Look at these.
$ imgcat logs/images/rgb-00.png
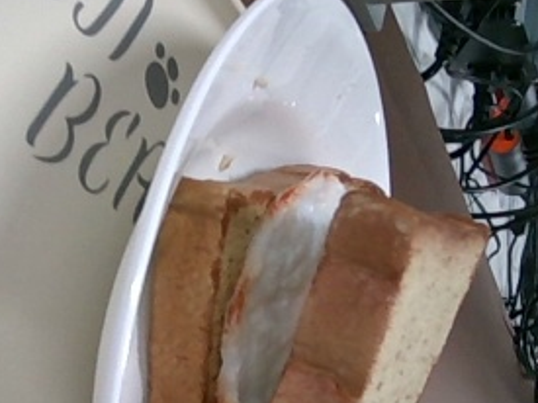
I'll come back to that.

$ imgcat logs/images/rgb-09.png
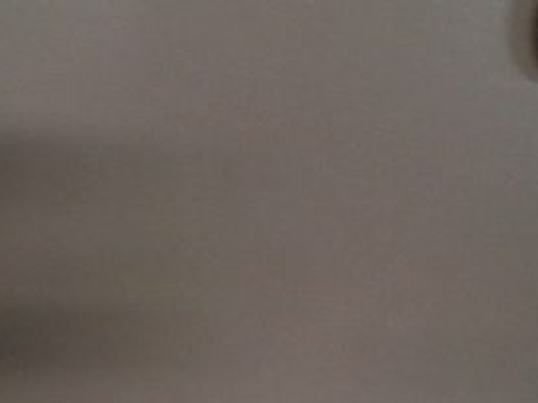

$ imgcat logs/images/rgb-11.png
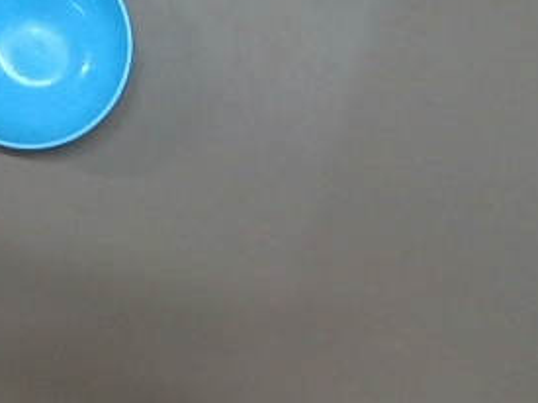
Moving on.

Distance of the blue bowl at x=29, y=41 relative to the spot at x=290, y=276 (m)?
0.255 m

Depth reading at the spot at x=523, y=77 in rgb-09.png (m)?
0.415 m

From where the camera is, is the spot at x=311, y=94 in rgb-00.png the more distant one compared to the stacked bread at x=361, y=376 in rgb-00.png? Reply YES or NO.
YES

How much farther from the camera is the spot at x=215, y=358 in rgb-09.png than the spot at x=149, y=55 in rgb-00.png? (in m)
0.159 m

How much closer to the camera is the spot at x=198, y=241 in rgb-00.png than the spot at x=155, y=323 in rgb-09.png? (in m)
0.206 m

